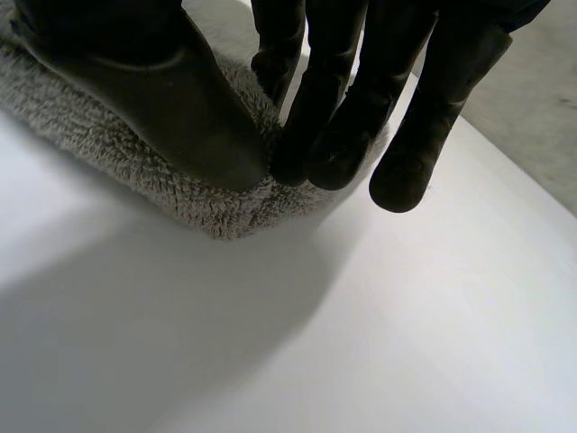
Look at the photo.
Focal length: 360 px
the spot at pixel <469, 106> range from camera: 23.5 in.
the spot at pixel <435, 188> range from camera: 15.2 in.
